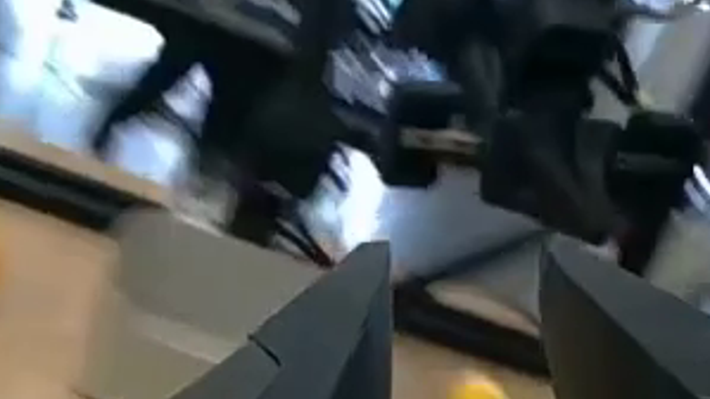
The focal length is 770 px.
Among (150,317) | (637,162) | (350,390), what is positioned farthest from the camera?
(150,317)

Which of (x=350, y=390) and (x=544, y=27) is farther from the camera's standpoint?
(x=544, y=27)

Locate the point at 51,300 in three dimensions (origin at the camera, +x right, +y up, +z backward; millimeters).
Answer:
(-222, -73, -581)

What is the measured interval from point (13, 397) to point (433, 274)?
15.81 inches

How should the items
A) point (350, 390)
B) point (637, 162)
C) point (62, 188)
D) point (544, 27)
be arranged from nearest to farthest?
point (350, 390) → point (544, 27) → point (637, 162) → point (62, 188)

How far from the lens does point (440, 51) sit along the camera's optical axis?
1.703 ft

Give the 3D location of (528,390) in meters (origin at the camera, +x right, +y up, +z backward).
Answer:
(0.168, -0.183, -0.744)

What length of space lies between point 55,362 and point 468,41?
0.34m

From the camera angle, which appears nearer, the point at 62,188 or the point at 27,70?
the point at 62,188

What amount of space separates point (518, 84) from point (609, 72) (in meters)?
0.05

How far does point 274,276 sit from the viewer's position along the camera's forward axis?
60.8cm

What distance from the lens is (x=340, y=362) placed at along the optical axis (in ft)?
0.23

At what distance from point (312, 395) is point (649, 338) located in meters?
0.03

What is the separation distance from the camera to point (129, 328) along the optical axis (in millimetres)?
480

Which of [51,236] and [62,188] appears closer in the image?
[51,236]

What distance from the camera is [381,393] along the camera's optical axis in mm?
92

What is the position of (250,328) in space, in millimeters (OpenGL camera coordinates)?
(-81, -101, -617)

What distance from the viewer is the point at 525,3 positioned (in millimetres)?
464

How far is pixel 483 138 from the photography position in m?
0.42

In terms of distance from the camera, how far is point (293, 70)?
708 mm

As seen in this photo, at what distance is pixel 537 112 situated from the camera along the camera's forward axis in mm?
417

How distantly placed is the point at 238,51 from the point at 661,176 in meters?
0.91

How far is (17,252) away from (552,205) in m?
0.44
